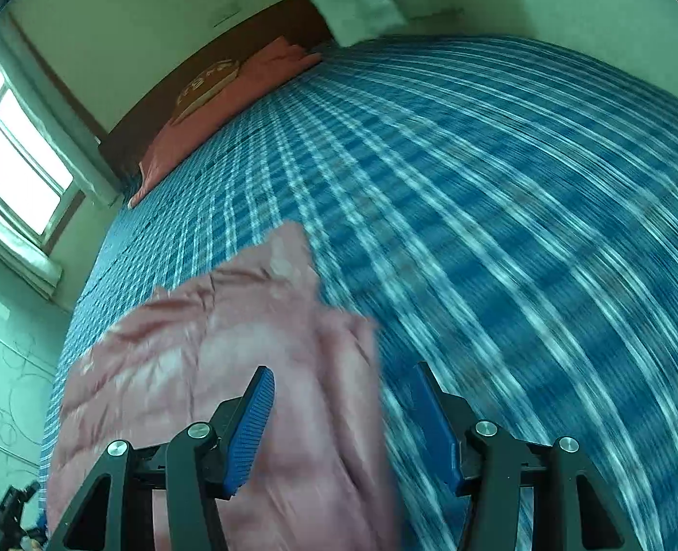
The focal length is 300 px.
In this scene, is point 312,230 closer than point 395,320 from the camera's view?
No

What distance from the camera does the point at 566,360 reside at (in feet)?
0.394

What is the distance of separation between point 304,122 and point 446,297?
1.494ft

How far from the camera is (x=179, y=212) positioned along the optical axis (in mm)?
551

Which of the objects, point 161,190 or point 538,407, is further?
point 161,190

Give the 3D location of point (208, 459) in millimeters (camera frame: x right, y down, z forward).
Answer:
(-35, 49, 64)

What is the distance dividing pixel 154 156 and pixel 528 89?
4.210ft

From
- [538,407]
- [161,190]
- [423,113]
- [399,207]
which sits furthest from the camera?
[161,190]

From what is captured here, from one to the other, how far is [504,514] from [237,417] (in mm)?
79

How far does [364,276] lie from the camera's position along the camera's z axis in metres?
0.218

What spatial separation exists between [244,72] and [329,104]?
728mm

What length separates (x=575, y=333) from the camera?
124mm

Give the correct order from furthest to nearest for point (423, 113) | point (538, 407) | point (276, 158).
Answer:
point (276, 158) → point (423, 113) → point (538, 407)

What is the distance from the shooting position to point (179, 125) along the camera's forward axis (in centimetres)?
97.1

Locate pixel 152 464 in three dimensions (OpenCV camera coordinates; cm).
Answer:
(-5.4, 5.3, 6.0)

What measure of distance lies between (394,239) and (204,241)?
0.286 metres

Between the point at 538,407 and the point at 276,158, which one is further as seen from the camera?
the point at 276,158

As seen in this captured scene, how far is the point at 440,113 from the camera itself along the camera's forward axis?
0.316m

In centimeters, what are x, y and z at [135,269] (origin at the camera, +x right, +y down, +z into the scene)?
(-41.9, -1.9, 51.4)

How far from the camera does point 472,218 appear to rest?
204mm

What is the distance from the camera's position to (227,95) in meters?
0.933

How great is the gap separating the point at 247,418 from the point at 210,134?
3.628 ft

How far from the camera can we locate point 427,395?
3.66 inches
